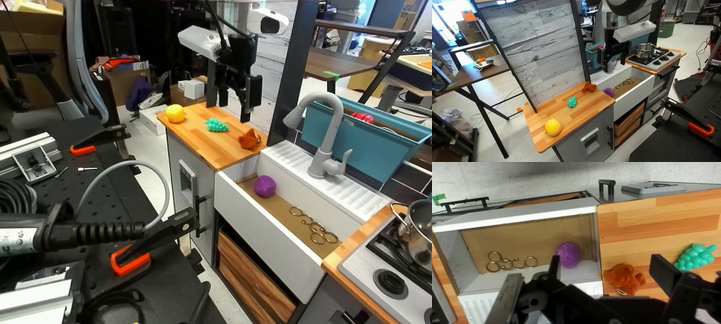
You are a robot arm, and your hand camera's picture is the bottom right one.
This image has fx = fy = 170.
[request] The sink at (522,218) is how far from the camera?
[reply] 12.9 in.
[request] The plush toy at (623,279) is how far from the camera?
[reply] 12.8 in.
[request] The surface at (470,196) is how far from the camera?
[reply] 34.7 in.
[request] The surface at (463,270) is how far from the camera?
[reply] 16.3 in.
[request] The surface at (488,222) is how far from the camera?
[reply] 13.1 in.
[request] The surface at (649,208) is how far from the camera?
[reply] 12.0 in.
